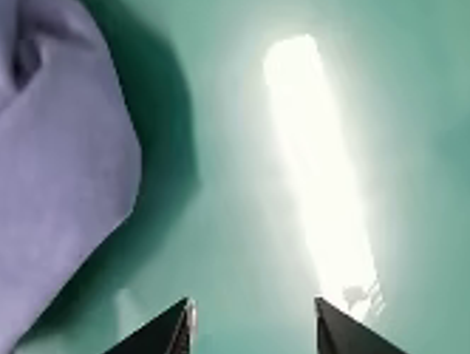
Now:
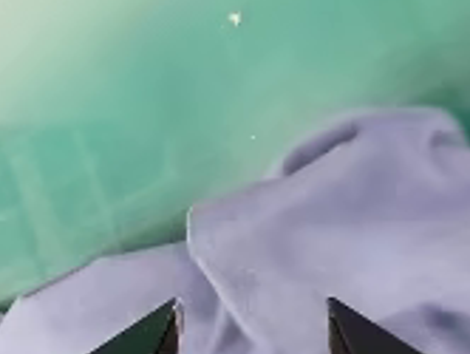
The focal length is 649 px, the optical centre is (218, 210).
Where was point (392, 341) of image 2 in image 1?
on the gripper
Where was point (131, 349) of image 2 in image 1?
on the gripper
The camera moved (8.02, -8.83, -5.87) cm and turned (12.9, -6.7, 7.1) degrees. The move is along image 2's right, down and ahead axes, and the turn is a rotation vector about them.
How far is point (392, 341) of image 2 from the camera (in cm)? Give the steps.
Same point in image 1: it moves with the camera, so can't triangulate
Estimated depth ≈ 16.1 cm
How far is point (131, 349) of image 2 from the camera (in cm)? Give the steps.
Same point in image 1: it moves with the camera, so can't triangulate
Estimated depth ≈ 15.8 cm
